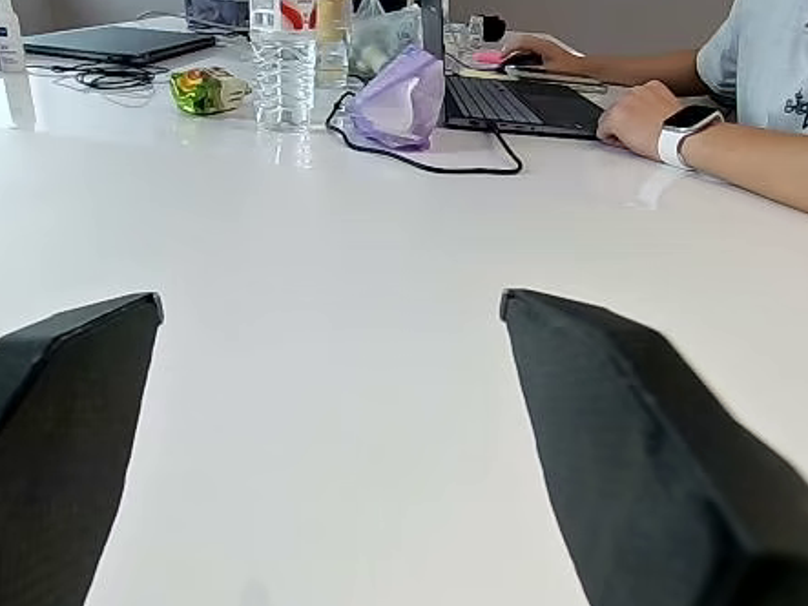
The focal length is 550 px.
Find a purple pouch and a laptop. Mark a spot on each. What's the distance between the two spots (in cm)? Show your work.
Purple pouch: pixel (396, 112), depth ≈ 56.8 cm
Laptop: pixel (476, 103), depth ≈ 79.1 cm
Difference across the image ≈ 15.8 cm
Depth difference = 79.1 - 56.8 = 22.3 cm
Distance = √(difference across the image² + depth difference²) = √(15.8² + 22.3²) = 27.3 cm
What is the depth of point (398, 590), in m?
0.18
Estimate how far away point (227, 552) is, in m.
0.19
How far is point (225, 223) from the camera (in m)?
0.41
